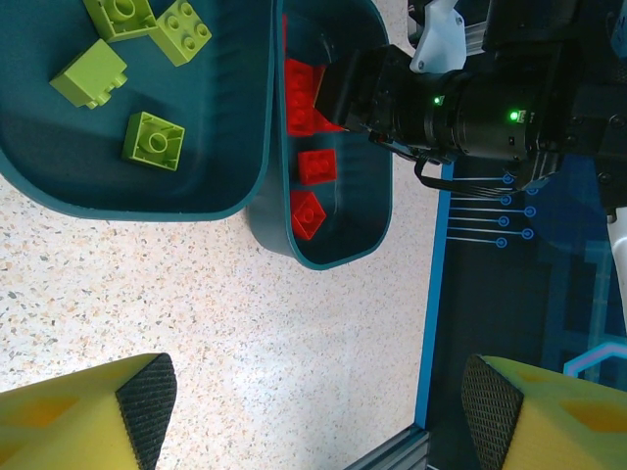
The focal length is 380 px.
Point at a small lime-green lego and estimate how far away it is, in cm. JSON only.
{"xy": [85, 82], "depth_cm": 21.5}
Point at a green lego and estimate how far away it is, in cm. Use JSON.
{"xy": [153, 142], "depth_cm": 26.4}
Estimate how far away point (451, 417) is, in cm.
69.0
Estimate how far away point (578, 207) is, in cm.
58.3
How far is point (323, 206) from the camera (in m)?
0.424
